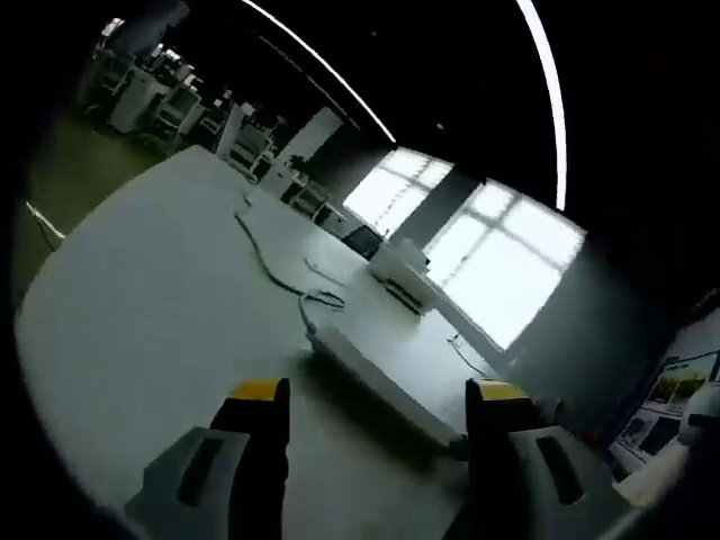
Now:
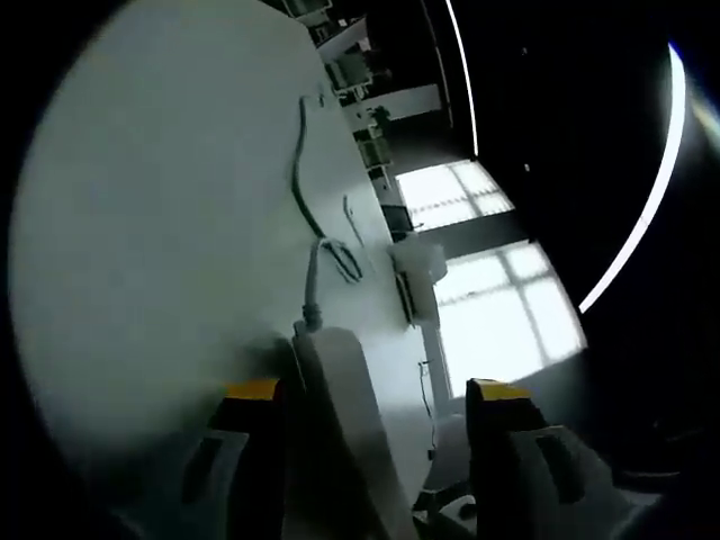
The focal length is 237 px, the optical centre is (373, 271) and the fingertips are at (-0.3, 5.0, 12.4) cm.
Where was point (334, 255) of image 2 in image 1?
[317, 300]
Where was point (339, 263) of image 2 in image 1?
[323, 303]
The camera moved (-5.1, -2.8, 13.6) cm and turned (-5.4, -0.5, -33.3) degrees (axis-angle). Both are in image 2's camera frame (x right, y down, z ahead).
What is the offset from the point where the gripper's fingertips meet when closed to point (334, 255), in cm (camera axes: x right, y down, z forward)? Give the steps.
In image 1: (317, 300)
Lens distortion: too large to triangulate
Depth ≈ 32.2 cm
Right of the camera = (x − centre x) × depth ÷ focal length = (334 − 373) × 32.2 ÷ 237 = -5.3 cm
Down from the camera = (y − centre y) × depth ÷ focal length = (255 − 271) × 32.2 ÷ 237 = -2.2 cm
From the fingertips = (right, down, depth) − fingertips = (-5.3, -2.2, 32.2) − (-0.3, 5.0, 12.4) = (-5.0, -7.2, 19.8) cm
Between the fingers? no
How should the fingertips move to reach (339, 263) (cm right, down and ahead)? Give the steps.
In image 1: (323, 303)
Lens distortion: too large to triangulate
Depth ≈ 33.2 cm
Right of the camera = (x − centre x) × depth ÷ focal length = (339 − 373) × 33.2 ÷ 237 = -4.8 cm
Down from the camera = (y − centre y) × depth ÷ focal length = (263 − 271) × 33.2 ÷ 237 = -1.1 cm
From the fingertips = (right, down, depth) − fingertips = (-4.8, -1.1, 33.2) − (-0.3, 5.0, 12.4) = (-4.5, -6.1, 20.8) cm
Between the fingers? no
